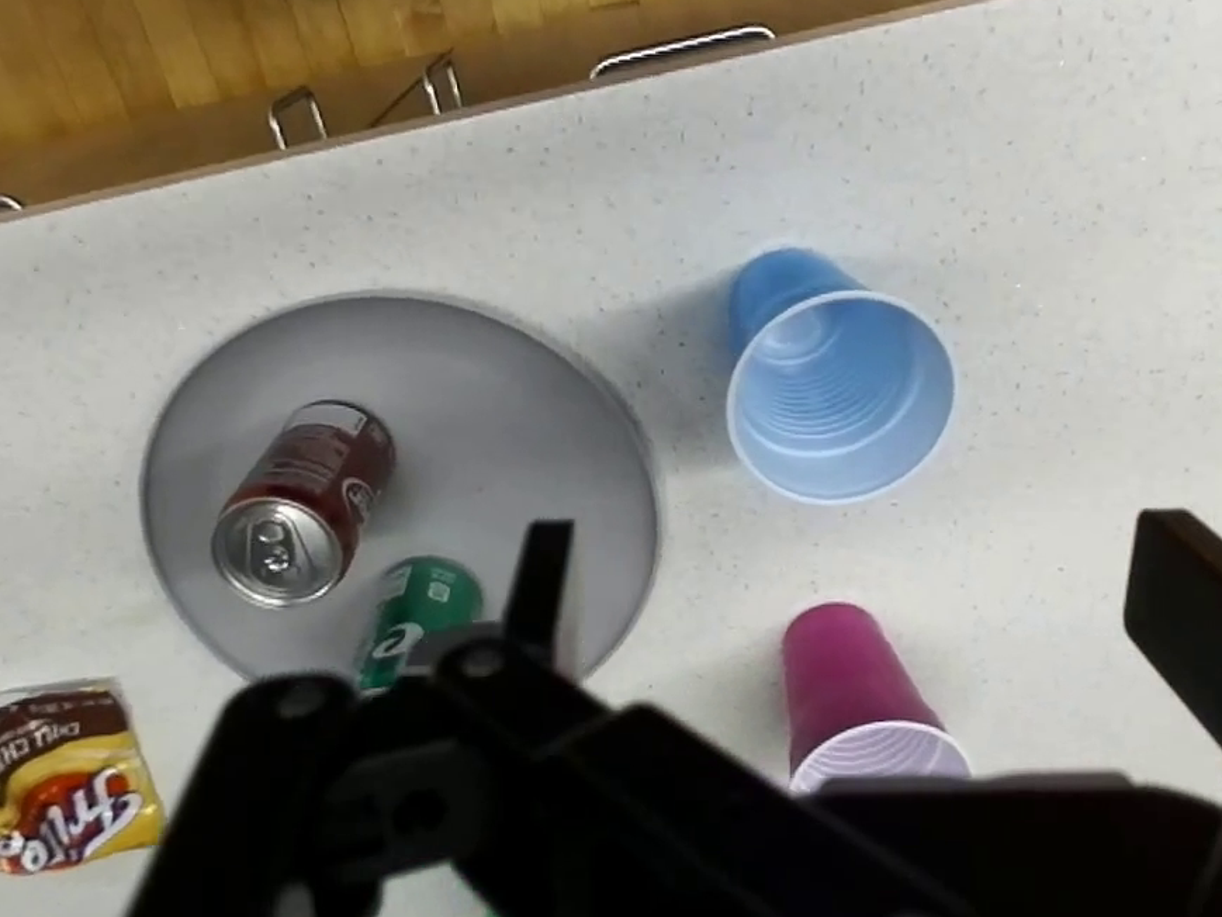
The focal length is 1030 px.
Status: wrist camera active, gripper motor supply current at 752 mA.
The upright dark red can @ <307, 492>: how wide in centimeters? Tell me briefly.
5.4 cm
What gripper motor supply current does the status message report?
The reported gripper motor supply current is 752 mA.
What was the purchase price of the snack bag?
The photo cannot tell.
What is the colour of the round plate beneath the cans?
Grey.
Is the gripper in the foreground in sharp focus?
No, it appears blurred.
